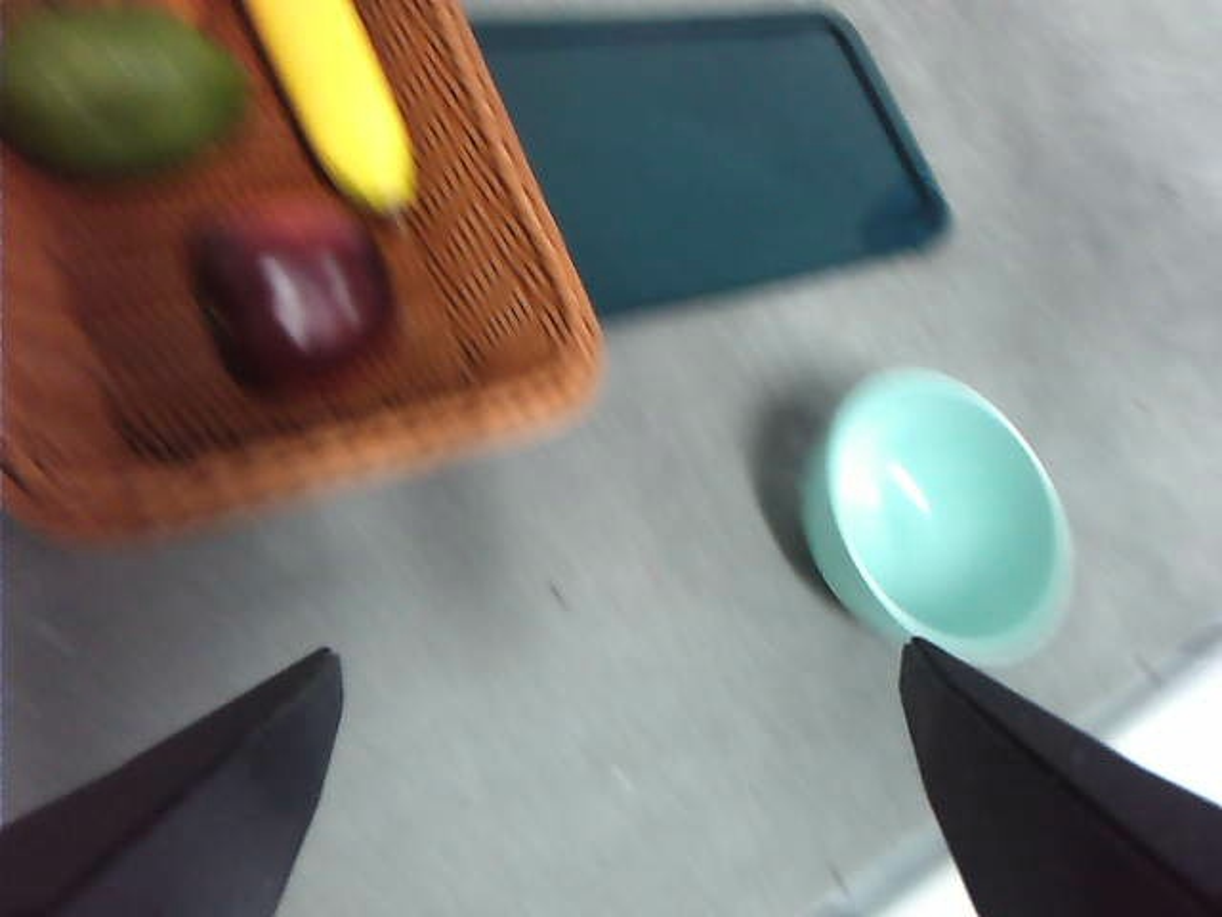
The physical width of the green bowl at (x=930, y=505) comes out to thirteen centimetres.
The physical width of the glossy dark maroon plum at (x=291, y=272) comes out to six centimetres.
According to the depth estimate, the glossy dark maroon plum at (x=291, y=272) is twenty-nine centimetres from the camera.
